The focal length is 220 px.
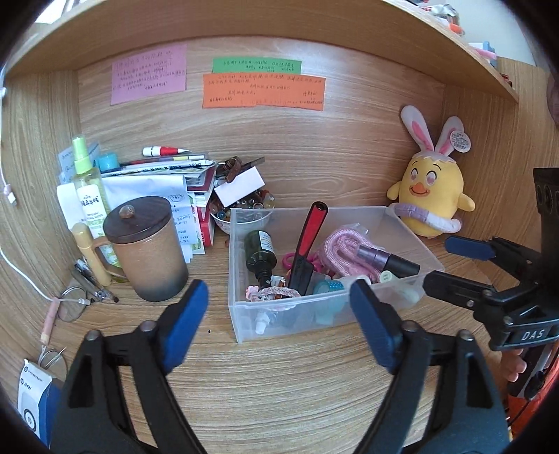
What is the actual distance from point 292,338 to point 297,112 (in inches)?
13.70

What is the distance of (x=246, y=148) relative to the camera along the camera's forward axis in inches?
14.18

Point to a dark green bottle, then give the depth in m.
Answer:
(260, 251), 0.273 m

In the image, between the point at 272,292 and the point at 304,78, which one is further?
the point at 304,78

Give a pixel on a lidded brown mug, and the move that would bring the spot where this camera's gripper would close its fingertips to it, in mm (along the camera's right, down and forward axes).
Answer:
(147,251), offset (-140, -7, 66)

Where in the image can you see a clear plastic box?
(241,314)

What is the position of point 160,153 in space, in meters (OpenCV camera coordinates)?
(-0.202, -0.123, 0.311)

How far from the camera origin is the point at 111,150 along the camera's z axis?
293 mm

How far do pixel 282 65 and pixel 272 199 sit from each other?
0.773 feet

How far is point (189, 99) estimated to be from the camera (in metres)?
0.290

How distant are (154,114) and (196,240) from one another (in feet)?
0.765

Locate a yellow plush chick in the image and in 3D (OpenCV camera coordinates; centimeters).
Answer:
(432, 196), at (28.7, -5.6, 32.7)

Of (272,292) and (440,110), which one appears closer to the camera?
(272,292)

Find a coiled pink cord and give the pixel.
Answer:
(341, 251)

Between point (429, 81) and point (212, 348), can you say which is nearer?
point (212, 348)

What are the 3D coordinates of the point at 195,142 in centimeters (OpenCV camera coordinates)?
(-14.6, -14.5, 33.4)

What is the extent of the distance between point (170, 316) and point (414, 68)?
55.0 centimetres

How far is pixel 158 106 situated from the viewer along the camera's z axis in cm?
28.1

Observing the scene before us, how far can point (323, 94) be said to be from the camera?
325 millimetres

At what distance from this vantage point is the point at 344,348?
0.207 m

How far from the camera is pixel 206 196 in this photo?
0.943 feet

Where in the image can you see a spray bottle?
(87, 196)

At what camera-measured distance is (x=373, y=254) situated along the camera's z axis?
24.6 cm
